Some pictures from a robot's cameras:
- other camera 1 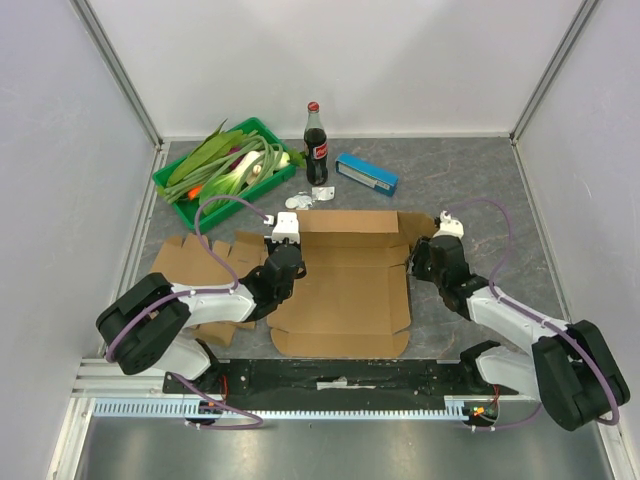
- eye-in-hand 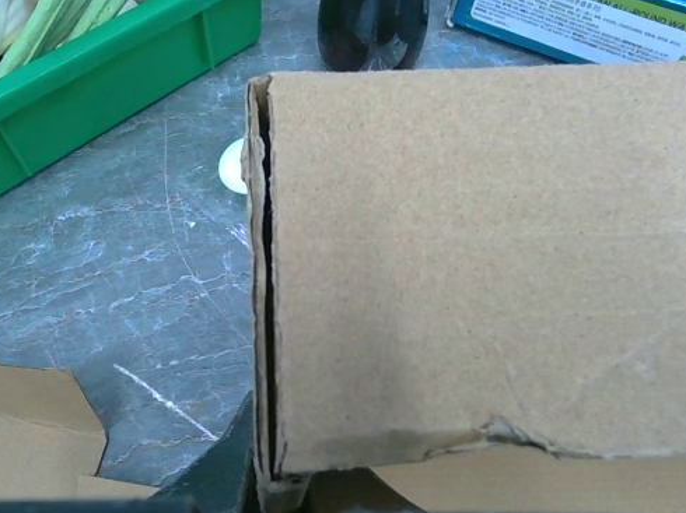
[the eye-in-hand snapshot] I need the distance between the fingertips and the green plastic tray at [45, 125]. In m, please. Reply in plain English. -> About 0.221 meters.
